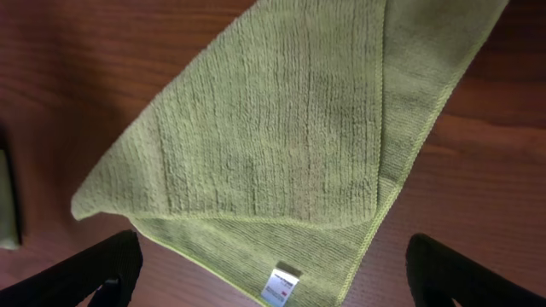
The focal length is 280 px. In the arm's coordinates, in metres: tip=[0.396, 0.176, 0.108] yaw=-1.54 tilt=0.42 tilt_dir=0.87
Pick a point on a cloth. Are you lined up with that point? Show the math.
Cloth: pixel (252, 171)
Where the gripper would land: (320, 178)
Offset right in the image ≈ -0.056 m
Offset up in the image ≈ -0.001 m
Image right, in the arm's axes = (cos(yaw), sin(yaw)) = (cos(-1.54), sin(-1.54)) = (0.031, -1.000)
Image up, in the arm's axes = (-sin(yaw), cos(yaw)) = (1.000, 0.031)
Move = offset right × image right + offset up × image up = -0.056 × (0.031, -1.000) + (-0.001) × (1.000, 0.031) = (-0.003, 0.056) m
Target = tip + move = (0.396, 0.176) + (-0.003, 0.056) = (0.393, 0.232) m
Length of the move = √((-0.003)² + 0.056²) = 0.056 m
Lined up (within 0.02 m)? 0.056 ≥ 0.02, so no
